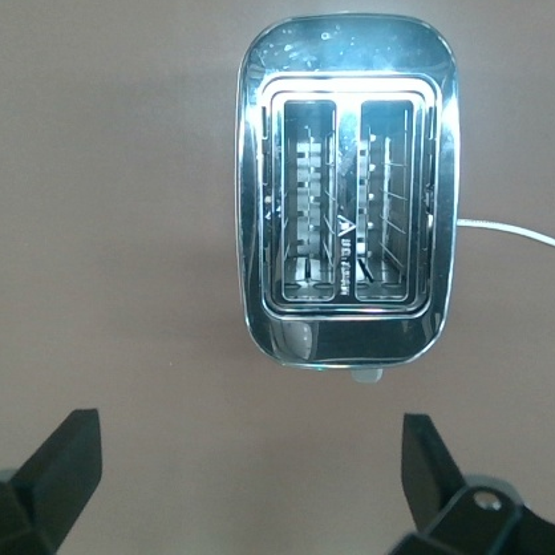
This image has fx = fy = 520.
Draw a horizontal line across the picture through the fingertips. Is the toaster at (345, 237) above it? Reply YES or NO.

YES.

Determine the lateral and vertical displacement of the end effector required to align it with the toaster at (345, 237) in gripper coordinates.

2.1 in right, 1.4 in up.

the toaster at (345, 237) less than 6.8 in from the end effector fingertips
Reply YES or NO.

NO.

